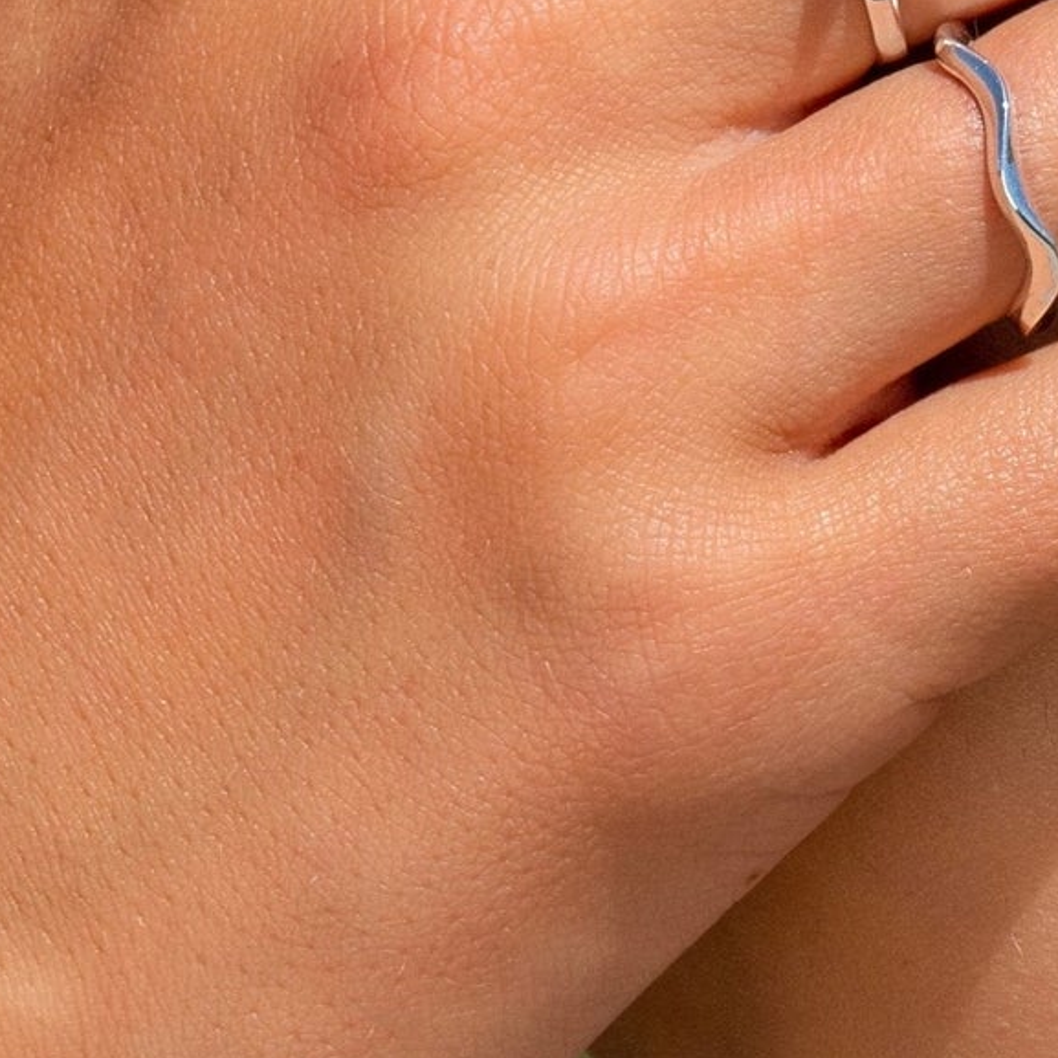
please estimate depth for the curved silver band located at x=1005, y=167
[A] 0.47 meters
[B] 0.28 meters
[B] 0.28 meters
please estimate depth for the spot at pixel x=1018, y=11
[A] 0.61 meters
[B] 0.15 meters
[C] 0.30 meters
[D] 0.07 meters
[C] 0.30 meters
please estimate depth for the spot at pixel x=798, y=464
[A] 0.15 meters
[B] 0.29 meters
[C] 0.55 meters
[B] 0.29 meters
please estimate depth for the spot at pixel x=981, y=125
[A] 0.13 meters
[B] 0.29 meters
[B] 0.29 meters
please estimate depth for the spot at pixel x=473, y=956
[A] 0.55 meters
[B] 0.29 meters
[B] 0.29 meters
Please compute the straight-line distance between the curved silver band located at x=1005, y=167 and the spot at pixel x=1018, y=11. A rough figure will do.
0.02 meters
